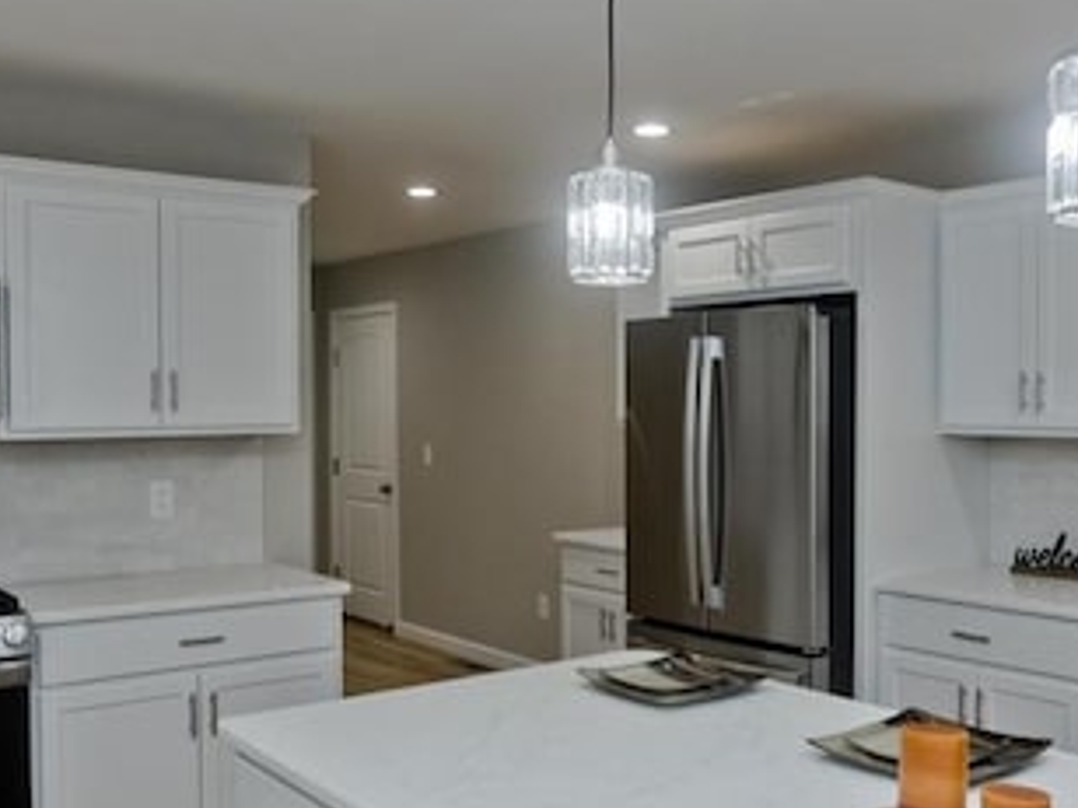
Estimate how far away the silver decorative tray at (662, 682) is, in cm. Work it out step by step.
Endpoints: (586, 678), (763, 678)
Real size ~ 34.3 cm
Apparent size = 763 - 586 = 177 px
Focal length ~ 1220 px
Distance = focal length * real size / apparent size = 1220 * 34.3 / 177 = 236.4 cm
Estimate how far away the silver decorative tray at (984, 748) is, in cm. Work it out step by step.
Endpoints: (810, 739), (1040, 756)
Real size ~ 36.0 cm
Apparent size = sqrt((1040 - 810)**2 + (756 - 739)**2) = 231 px
Distance = focal length * real size / apparent size = 1220 * 36.0 / 231 = 190.1 cm
